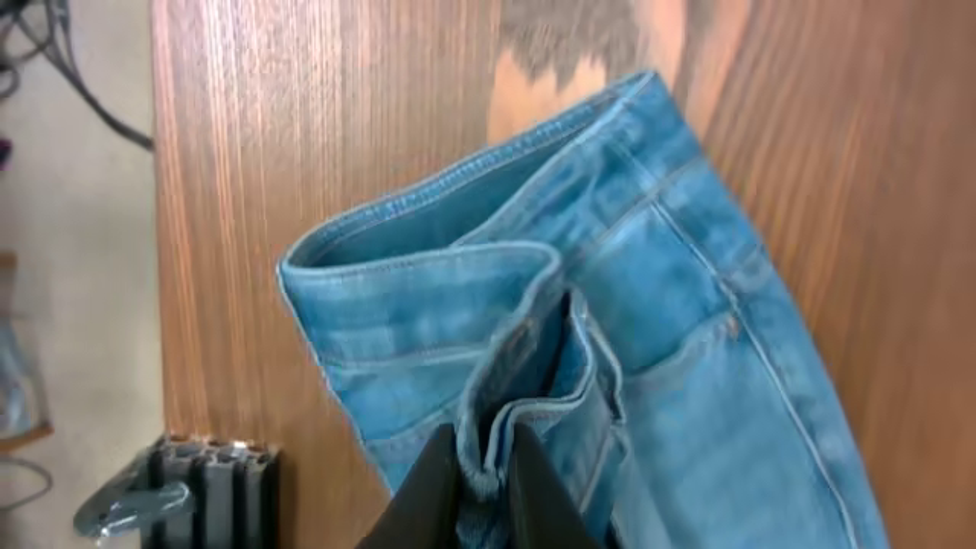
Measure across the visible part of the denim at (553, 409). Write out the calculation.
Real span ~ 19.6 cm
Edges: (390, 488), (788, 296)
Span in pixels = sqrt((788 - 390)**2 + (488 - 296)**2) = 442 px
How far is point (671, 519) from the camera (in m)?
0.21
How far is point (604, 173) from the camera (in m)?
0.19
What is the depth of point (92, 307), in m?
1.11
